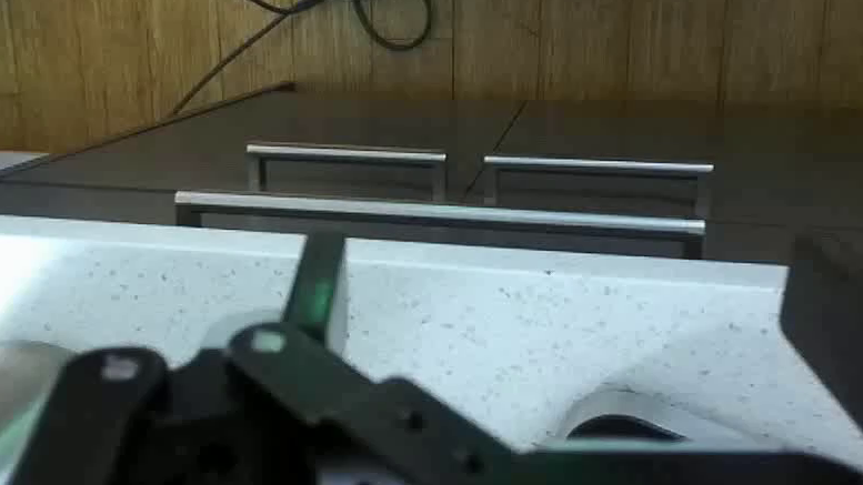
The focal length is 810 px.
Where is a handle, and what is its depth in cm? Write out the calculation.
Location: (372, 211)
Endpoints: (176, 206), (703, 239)
Apparent span = √((703 − 176)² + (239 − 206)²) = 528 px
True span ≈ 32.4 cm
Distance = focal length × true span / apparent span = 810 × 32.4 / 528 = 49.7 cm
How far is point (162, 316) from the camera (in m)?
0.474
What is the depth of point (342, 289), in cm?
14.2
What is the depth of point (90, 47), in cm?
149.2
